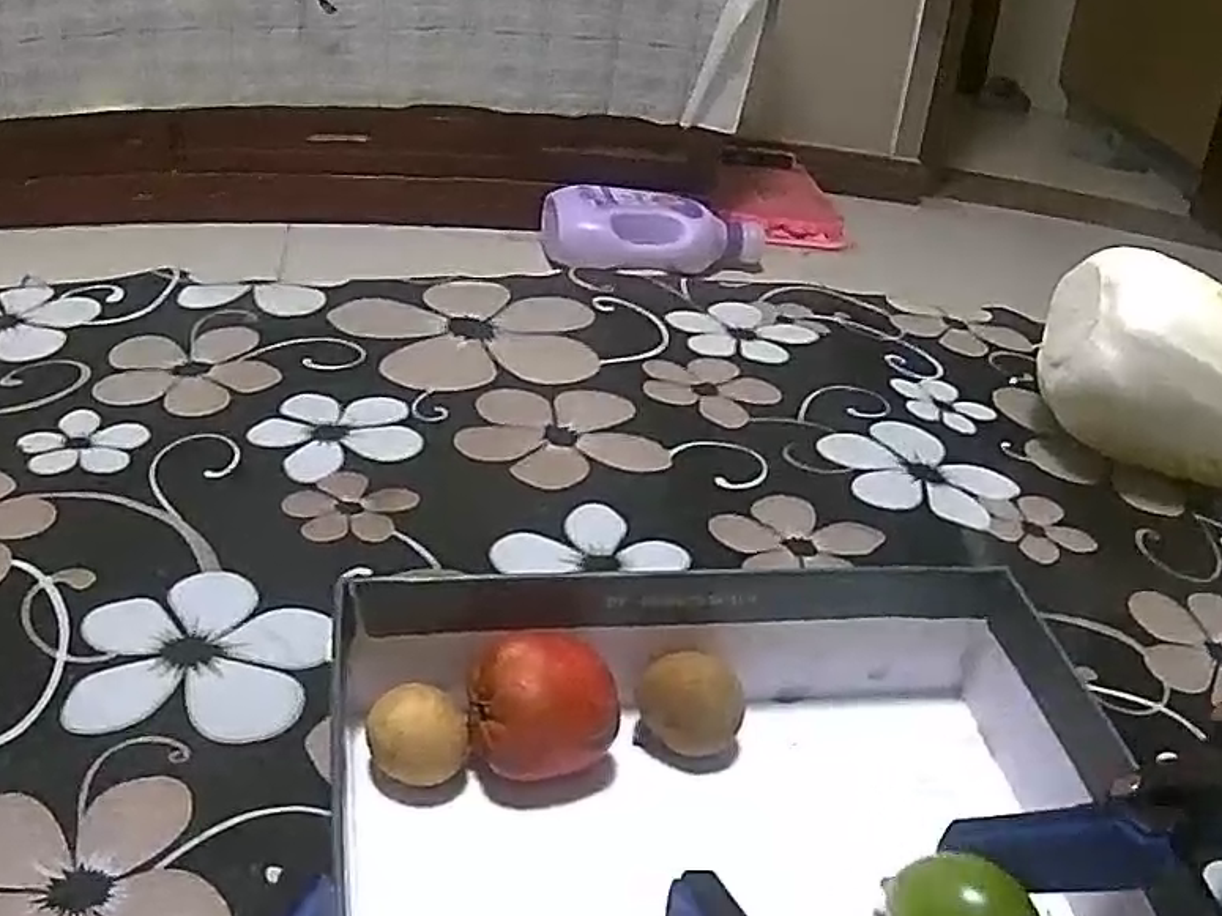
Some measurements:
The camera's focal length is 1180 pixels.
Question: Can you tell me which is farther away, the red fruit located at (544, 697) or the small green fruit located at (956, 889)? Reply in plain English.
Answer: For the red fruit located at (544, 697) versus the small green fruit located at (956, 889), the deeper object is the red fruit.

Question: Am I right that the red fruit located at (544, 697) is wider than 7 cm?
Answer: No

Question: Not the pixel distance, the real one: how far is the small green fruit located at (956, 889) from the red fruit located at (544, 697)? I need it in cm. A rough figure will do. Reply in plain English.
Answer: The straight-line distance between the small green fruit located at (956, 889) and the red fruit located at (544, 697) is 10 cm.

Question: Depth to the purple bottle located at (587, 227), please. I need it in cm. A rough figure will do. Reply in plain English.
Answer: The depth of the purple bottle located at (587, 227) is 158 cm.

